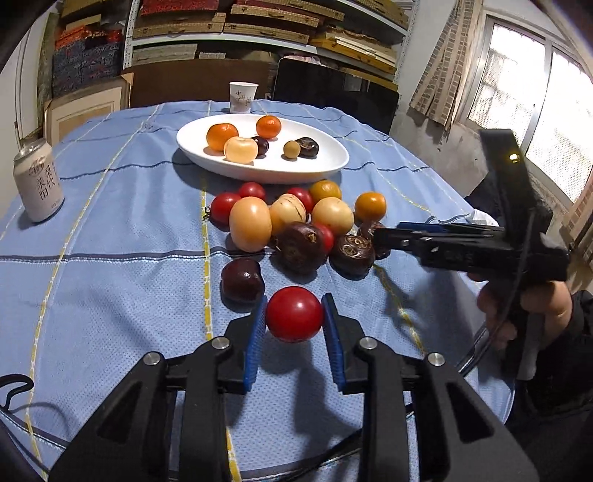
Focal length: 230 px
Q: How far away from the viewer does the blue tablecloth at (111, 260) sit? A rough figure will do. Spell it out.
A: six inches
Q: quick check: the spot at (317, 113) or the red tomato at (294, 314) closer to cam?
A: the red tomato at (294, 314)
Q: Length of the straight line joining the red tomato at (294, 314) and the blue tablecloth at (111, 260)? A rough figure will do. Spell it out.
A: six inches
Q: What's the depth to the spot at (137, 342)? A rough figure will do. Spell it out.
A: four inches
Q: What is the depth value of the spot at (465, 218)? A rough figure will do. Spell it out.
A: fourteen inches
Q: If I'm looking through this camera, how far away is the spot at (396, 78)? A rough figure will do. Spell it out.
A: fifty-five inches
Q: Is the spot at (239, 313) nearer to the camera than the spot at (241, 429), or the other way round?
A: the spot at (241, 429)
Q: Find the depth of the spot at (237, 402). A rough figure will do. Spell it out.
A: four inches
